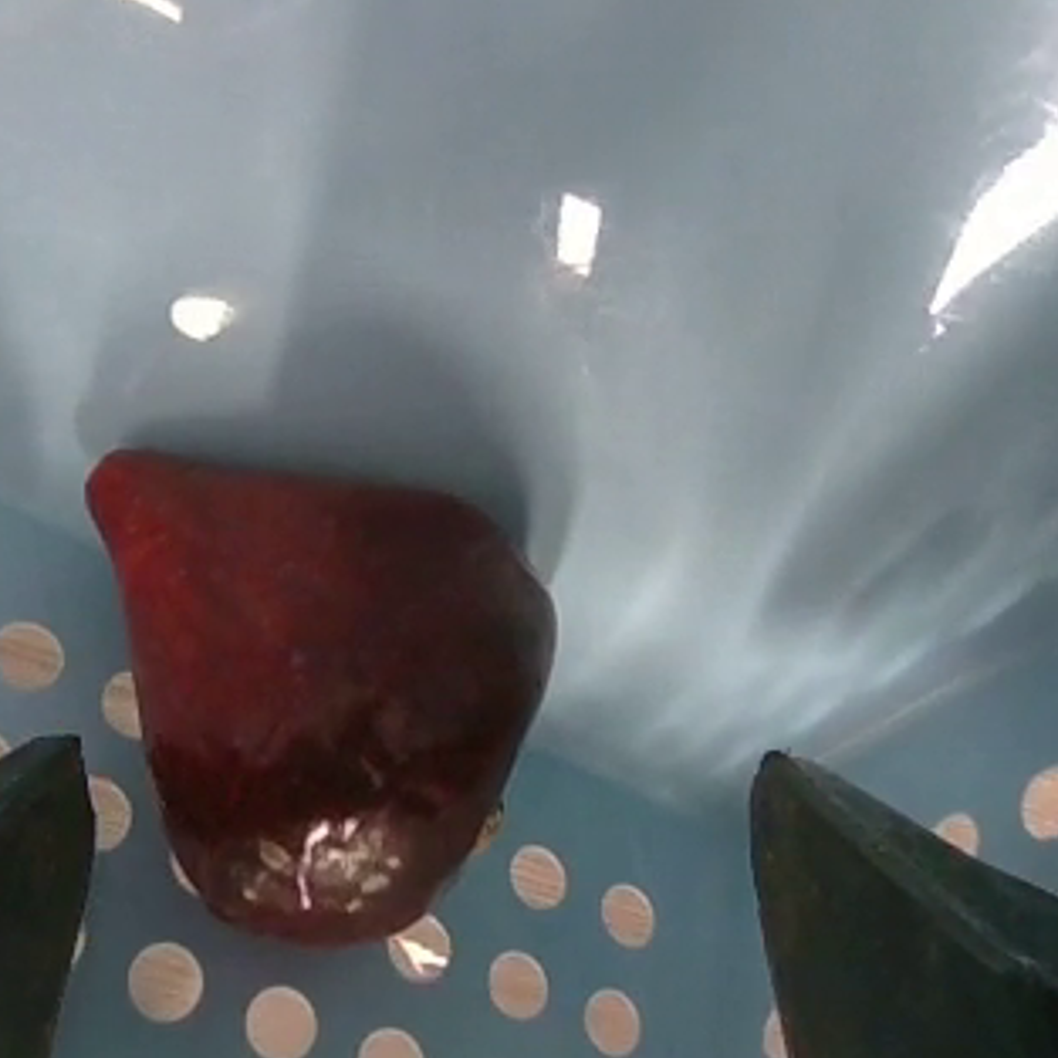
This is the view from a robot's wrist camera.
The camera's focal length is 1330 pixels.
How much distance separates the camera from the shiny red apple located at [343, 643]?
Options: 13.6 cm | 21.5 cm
13.6 cm
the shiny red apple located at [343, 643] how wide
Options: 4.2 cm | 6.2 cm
4.2 cm
